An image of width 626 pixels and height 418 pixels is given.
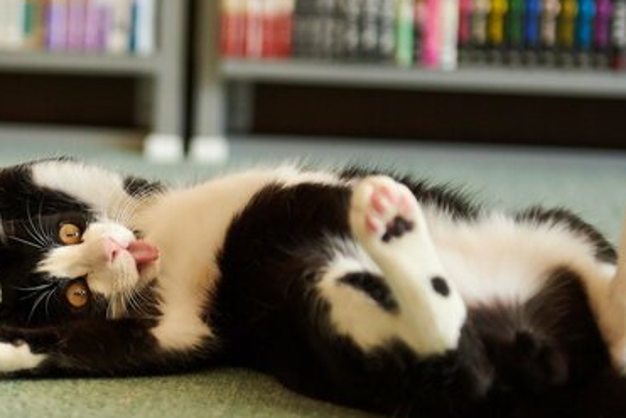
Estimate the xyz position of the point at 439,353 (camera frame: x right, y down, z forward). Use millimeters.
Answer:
(87, 100, 937)

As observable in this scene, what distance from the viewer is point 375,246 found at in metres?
0.92

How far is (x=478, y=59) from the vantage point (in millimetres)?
2715

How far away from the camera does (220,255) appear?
1.18 meters

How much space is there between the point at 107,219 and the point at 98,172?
8 cm

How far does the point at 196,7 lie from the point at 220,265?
68.9 inches

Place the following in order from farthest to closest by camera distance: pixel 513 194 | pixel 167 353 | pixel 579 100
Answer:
1. pixel 579 100
2. pixel 513 194
3. pixel 167 353

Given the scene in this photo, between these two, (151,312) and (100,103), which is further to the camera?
(100,103)

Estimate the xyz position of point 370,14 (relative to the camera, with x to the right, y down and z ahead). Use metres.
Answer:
(0.11, -0.39, 2.69)

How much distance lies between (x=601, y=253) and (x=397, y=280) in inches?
11.5

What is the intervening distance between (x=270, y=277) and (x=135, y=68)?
169 cm

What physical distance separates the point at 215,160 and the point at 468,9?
1.93 ft

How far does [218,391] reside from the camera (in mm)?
1094

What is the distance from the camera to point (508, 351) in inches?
38.4

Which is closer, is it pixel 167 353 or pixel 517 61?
pixel 167 353

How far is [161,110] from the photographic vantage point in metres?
2.73

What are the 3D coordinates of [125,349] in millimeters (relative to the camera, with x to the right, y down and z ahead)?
(-157, 118, 1123)

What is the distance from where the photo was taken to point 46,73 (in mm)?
3112

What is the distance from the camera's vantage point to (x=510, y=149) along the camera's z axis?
3.01m

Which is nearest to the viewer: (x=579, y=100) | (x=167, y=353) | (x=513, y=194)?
(x=167, y=353)

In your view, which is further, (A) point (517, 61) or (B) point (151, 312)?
(A) point (517, 61)

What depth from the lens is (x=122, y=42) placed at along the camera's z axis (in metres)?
2.73

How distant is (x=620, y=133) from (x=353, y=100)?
2.01ft
